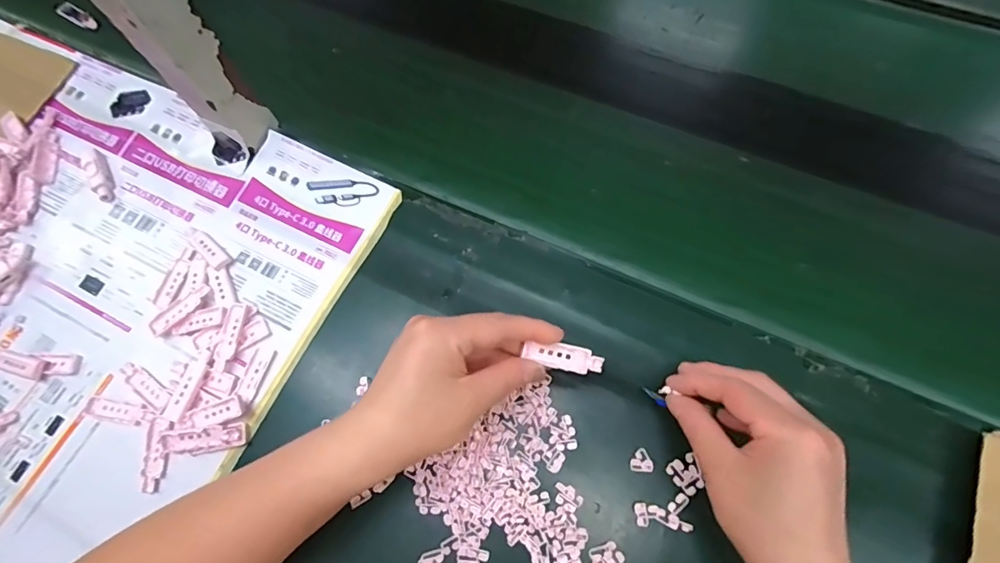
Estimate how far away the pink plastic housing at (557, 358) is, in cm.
30.1
